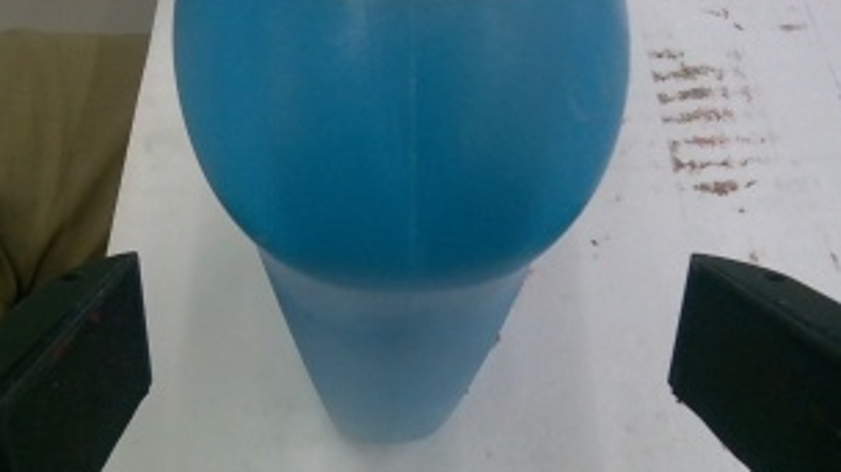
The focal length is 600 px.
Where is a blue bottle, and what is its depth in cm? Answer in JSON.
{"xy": [403, 103], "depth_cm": 5.4}
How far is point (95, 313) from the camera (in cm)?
7.8
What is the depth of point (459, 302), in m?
0.071
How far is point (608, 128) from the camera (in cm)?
6.2
